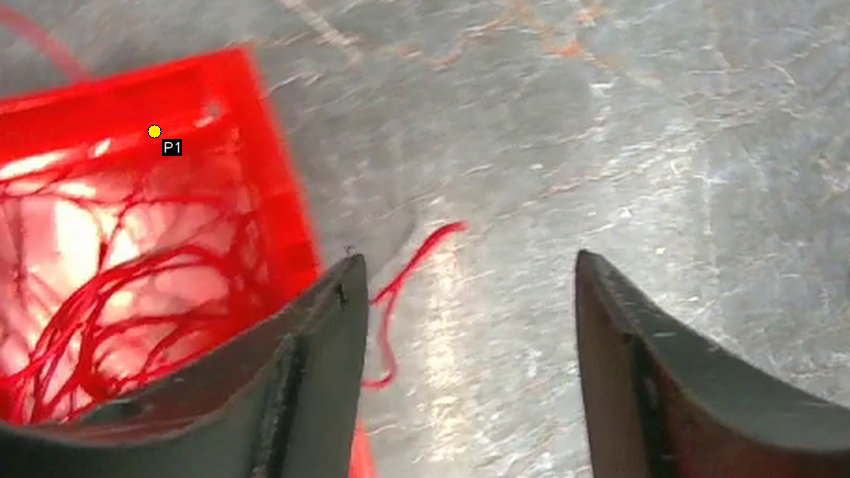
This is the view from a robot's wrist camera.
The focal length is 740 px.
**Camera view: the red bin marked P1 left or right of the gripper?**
To center on the red bin marked P1, the arm must translate left.

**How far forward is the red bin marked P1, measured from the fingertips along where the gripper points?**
Measured along the approach axis, the fingertips are short of the red bin marked P1 by 49 mm.

